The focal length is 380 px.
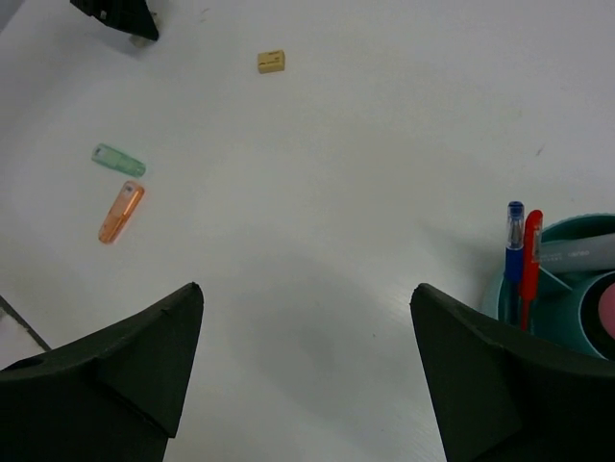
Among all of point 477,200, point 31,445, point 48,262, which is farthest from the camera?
point 48,262

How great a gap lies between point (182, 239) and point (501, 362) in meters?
0.423

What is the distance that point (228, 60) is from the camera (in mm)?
501

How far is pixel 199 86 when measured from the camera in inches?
19.81

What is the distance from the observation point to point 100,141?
0.524 m

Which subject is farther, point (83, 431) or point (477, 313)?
point (477, 313)

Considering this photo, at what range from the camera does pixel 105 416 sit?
78mm

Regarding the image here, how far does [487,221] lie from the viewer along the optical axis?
372mm

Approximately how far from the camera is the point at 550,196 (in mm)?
363

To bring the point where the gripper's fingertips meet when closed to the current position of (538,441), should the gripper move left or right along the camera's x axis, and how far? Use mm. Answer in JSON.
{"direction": "right", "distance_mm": 44}

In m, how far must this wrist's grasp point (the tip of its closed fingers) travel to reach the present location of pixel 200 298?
0.042

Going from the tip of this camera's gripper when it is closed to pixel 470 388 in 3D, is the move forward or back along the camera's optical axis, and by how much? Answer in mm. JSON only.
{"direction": "back", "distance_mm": 52}

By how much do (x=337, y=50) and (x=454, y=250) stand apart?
280 millimetres

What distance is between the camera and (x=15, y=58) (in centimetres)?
61.1

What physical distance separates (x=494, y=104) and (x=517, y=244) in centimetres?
21.3

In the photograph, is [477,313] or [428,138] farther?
[428,138]

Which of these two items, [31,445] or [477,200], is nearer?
[31,445]

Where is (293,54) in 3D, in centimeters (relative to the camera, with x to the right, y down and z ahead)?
(-2.7, -22.9, 47.7)

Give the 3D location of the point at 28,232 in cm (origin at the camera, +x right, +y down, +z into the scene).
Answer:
(-39.7, -0.4, 51.8)

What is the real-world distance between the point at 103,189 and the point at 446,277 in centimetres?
44.5

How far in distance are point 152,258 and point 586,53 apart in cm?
52.9

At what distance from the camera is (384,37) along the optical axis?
1.476 feet

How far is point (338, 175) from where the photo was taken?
42.2 cm

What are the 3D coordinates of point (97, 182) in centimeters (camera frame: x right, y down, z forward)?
(-29.4, -7.2, 50.7)

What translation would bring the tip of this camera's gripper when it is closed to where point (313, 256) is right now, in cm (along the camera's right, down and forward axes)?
(0.2, 0.1, 25.9)

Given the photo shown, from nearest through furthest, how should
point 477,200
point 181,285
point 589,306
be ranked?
point 589,306 → point 477,200 → point 181,285
